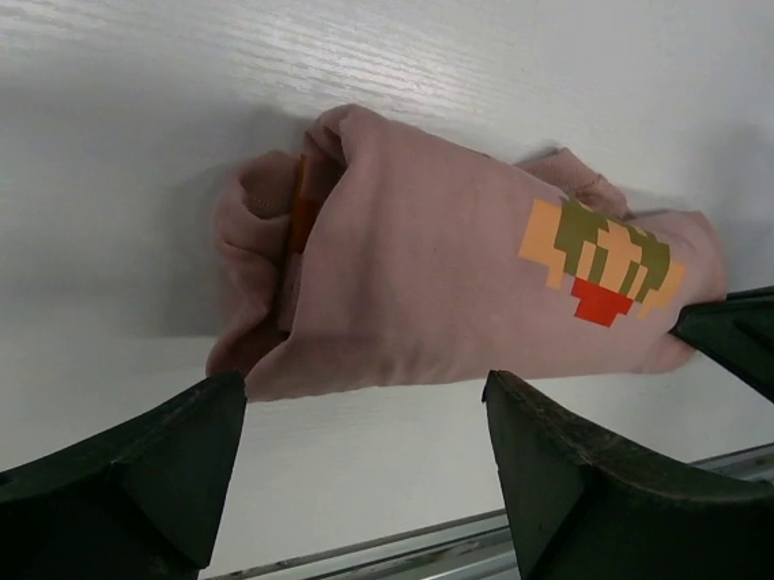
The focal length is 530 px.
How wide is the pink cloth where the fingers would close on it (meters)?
0.082
